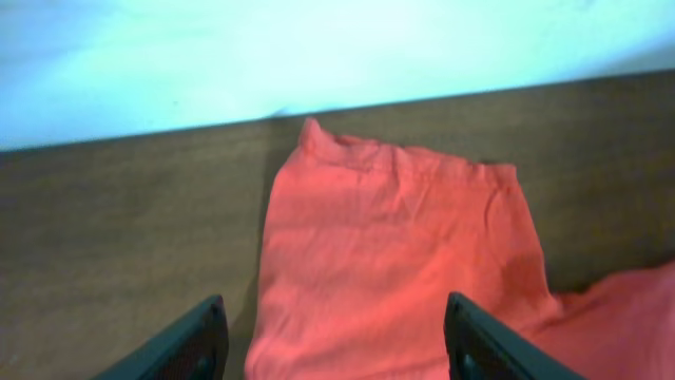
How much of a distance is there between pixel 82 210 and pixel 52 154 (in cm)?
4.8

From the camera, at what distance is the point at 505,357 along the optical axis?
0.06 meters

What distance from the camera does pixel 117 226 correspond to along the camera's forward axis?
0.742 ft

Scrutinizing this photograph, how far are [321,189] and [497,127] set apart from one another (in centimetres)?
16.3

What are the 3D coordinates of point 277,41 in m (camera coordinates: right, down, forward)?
(-0.035, -0.086, 0.198)

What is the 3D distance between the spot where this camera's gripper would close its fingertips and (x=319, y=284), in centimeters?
13.6

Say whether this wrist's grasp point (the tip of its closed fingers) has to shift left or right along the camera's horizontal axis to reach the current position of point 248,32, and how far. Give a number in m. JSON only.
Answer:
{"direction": "left", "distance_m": 0.048}

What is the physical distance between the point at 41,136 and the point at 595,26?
40.1 cm

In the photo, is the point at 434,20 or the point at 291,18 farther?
the point at 434,20

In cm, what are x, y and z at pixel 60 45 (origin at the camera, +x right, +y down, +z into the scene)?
(-13.8, -7.2, 16.9)

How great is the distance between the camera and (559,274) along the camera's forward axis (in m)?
0.26

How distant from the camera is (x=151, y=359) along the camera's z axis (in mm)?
61

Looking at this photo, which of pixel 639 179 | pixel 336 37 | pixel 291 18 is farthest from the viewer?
pixel 639 179

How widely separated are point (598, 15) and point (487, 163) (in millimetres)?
126

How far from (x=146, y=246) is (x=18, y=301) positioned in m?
0.07

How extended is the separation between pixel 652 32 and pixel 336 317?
33.6 cm

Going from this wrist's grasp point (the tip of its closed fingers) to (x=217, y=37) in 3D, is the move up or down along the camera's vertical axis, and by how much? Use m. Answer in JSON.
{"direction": "up", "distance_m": 0.117}

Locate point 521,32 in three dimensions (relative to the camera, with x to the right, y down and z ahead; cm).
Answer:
(13.0, -11.2, 23.9)

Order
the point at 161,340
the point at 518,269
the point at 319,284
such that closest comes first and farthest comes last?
the point at 161,340, the point at 319,284, the point at 518,269

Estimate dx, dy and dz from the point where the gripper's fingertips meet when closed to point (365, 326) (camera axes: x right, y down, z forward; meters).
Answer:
(0.019, 0.056, 0.129)

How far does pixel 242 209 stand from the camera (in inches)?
9.49

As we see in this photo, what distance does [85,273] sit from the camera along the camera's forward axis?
21.5cm

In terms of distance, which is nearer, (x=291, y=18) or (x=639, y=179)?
(x=291, y=18)

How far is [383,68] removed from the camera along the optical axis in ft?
0.80

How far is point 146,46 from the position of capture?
0.18 metres

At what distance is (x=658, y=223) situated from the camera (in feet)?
0.93
